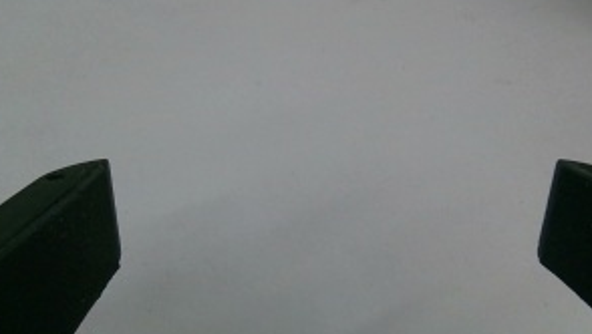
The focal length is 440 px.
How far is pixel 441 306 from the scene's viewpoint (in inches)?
6.22

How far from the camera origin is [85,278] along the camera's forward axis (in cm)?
7.9

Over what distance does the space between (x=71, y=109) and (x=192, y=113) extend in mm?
50

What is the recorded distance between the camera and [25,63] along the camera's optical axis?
7.79 inches

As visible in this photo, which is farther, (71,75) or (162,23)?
(162,23)

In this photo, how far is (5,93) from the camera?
7.31 inches

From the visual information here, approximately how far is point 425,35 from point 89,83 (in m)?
0.187

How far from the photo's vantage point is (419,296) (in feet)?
0.521

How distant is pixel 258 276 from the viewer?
0.154 m

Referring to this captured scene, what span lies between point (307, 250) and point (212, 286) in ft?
0.121

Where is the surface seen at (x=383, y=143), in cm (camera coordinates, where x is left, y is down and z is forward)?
(-4.0, -1.1, 20.2)

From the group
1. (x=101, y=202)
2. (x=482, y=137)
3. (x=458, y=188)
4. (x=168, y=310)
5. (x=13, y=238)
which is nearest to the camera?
(x=13, y=238)

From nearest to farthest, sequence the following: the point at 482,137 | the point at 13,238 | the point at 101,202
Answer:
the point at 13,238, the point at 101,202, the point at 482,137

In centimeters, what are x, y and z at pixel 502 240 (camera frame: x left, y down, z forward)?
(-8.6, 3.0, 17.9)

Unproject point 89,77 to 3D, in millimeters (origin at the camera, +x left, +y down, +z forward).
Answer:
(93, -41, 198)

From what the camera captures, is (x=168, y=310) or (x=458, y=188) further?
(x=458, y=188)

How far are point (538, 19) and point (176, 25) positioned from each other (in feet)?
0.781

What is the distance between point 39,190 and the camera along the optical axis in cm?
7.7

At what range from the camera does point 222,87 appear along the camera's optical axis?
0.681 feet

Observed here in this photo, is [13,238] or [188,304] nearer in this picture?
[13,238]

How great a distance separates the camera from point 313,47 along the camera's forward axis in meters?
0.237

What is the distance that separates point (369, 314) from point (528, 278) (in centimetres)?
6.9
